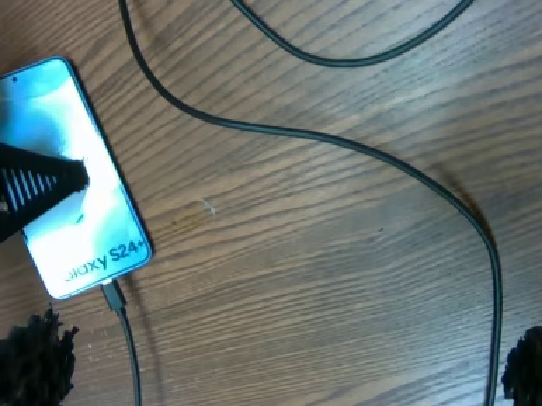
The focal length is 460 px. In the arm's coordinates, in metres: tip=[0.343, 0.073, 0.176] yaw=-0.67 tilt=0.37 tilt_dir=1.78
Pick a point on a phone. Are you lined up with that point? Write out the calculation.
Phone: at (28, 108)
Going straight down, the gripper lands at: (391, 184)
Offset right in the image: about -0.262 m
Offset up in the image: about 0.040 m
Image right, in the arm's axes = (cos(yaw), sin(yaw)) = (cos(-0.67), sin(-0.67)) = (0.784, -0.621)
Image up, in the arm's axes = (-sin(yaw), cos(yaw)) = (0.621, 0.784)
Move = offset right * image right + offset up * image up = -0.262 * (0.784, -0.621) + 0.040 * (0.621, 0.784) = (-0.181, 0.194) m
New position = tip + move = (0.343, 0.073) + (-0.181, 0.194) = (0.162, 0.267) m
Length of the move = sqrt((-0.181)^2 + 0.194^2) = 0.265 m
Lined up (within 0.02 m)? 0.265 >= 0.02, so no
